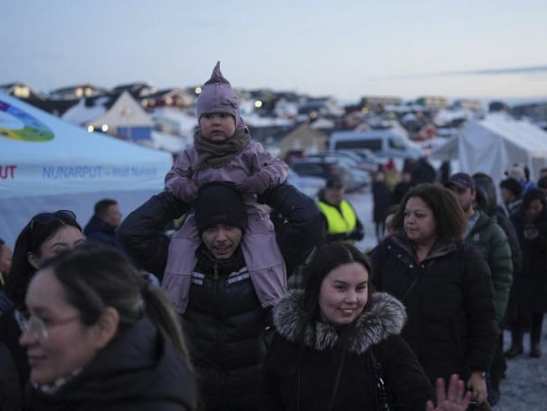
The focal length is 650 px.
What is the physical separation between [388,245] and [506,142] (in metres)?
15.8

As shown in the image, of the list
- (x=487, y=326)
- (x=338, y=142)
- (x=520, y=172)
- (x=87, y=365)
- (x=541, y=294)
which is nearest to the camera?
(x=87, y=365)

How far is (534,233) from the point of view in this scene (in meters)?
6.89

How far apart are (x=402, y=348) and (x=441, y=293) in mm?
1113

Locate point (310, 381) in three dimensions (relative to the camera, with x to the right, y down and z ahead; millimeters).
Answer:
(152, 720, 2666)

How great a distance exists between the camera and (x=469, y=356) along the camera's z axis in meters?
3.72

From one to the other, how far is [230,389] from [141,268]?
2.60 ft

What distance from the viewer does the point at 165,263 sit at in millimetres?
3286

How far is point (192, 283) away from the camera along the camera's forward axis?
3.17m

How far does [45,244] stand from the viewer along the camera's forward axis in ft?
9.86

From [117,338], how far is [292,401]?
1.24 meters

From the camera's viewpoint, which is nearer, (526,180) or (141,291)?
(141,291)

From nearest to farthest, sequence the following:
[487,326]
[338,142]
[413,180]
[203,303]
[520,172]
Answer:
[203,303], [487,326], [520,172], [413,180], [338,142]

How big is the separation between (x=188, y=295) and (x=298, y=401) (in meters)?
0.80

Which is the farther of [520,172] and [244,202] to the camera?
[520,172]

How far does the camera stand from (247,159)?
326 centimetres

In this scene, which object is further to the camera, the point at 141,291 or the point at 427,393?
the point at 427,393

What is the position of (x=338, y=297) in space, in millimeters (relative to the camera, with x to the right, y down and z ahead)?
(275, 387, 2736)

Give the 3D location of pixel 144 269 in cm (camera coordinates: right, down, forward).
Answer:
(-68, 34, 345)

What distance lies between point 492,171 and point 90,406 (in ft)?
60.5

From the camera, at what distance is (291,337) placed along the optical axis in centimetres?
271

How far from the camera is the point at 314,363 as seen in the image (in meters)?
2.68

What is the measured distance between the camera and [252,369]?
10.4 feet
